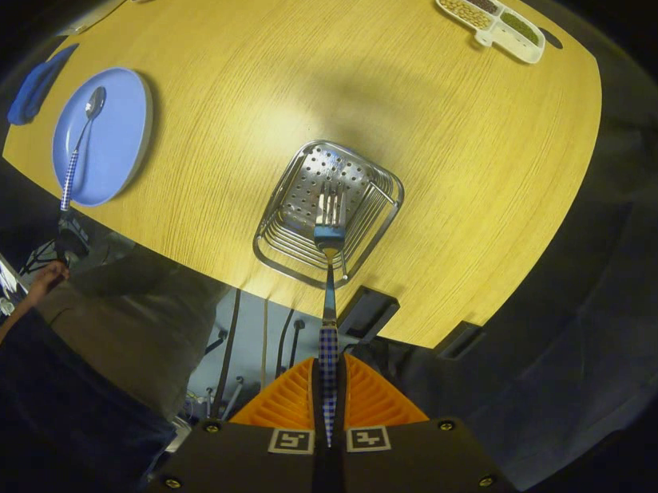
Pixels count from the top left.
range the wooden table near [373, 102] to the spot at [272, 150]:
11.4 centimetres.
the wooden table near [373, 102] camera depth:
21.8 centimetres.
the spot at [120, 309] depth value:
33.9 centimetres.
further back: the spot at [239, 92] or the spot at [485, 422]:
The spot at [485, 422].
